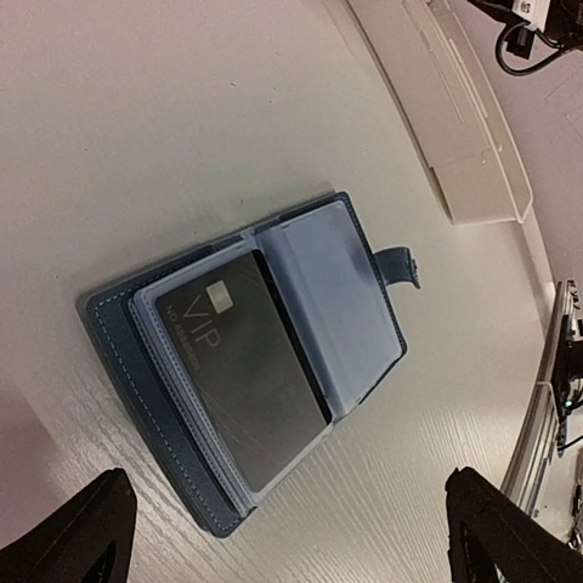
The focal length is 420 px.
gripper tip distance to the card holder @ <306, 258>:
120 mm
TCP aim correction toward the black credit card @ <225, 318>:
left 24 mm, up 11 mm
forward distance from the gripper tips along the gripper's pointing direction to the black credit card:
71 mm
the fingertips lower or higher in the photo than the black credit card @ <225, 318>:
lower
